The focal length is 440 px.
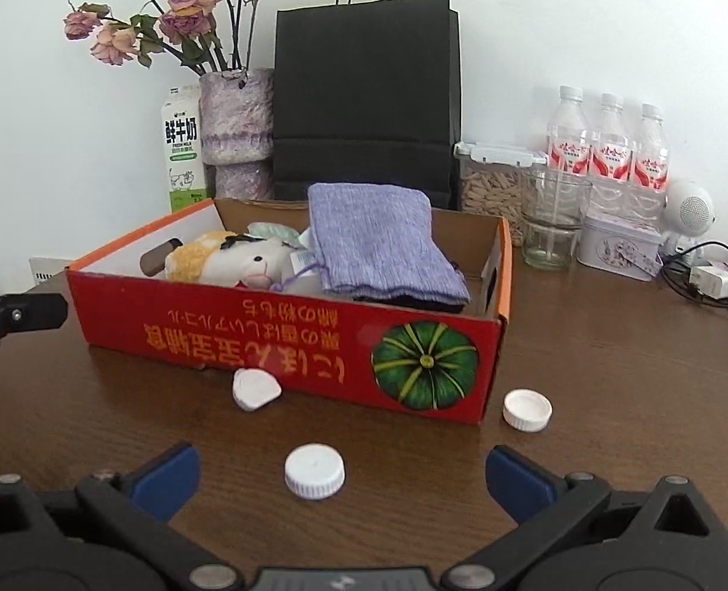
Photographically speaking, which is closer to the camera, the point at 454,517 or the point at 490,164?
the point at 454,517

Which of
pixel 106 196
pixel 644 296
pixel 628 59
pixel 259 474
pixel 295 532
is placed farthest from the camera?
pixel 106 196

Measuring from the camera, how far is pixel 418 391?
24.8 centimetres

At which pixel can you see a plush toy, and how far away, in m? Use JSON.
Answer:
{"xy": [231, 263], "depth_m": 0.345}

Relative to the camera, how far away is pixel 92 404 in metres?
0.26

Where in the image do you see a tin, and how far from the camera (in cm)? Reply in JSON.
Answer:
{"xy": [619, 248], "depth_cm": 48.4}

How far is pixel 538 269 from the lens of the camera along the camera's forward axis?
49.0 cm

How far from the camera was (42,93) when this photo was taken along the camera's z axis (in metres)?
0.85

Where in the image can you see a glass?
(551, 219)

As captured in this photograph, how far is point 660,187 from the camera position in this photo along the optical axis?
508mm

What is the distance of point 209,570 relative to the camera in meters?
0.05

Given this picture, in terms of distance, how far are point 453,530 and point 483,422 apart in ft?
0.27

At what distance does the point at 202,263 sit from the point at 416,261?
186mm

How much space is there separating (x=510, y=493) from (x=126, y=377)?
0.28 metres

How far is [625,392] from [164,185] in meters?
0.88

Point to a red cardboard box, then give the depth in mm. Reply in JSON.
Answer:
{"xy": [284, 343], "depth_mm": 259}

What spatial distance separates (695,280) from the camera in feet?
1.52

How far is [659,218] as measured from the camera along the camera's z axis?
0.53m

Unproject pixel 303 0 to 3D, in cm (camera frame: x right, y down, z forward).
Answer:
(-9.1, -49.4, 60.6)

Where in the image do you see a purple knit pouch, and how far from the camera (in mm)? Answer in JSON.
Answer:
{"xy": [379, 242], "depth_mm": 288}

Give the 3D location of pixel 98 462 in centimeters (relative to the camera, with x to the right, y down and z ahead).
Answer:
(-15.5, 9.4, 20.9)

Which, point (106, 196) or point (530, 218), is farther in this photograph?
point (106, 196)
